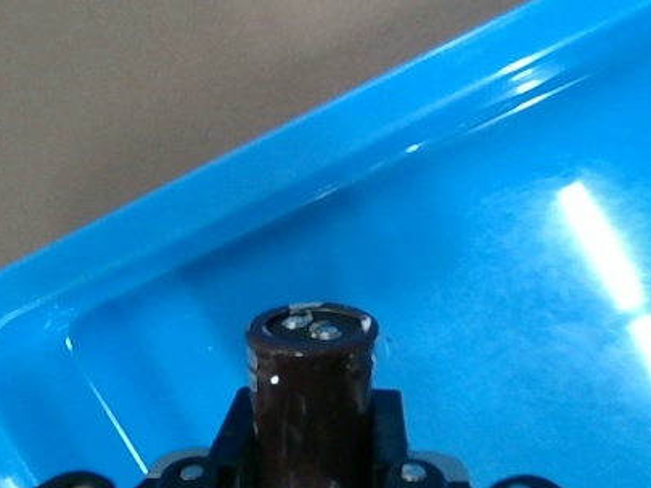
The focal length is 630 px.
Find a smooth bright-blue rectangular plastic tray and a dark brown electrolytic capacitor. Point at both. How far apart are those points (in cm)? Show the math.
Smooth bright-blue rectangular plastic tray: at (593, 212), depth ≈ 17.8 cm
Dark brown electrolytic capacitor: at (311, 350), depth ≈ 13.1 cm
Offset in the image plane ≈ 8.3 cm
Depth offset = 17.8 - 13.1 = 4.7 cm
Total distance = √(offset in the image plane² + depth offset²) = √(8.3² + 4.7²) = 9.5 cm
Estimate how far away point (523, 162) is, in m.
0.176
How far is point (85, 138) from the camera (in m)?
0.189
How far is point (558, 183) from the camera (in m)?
0.177
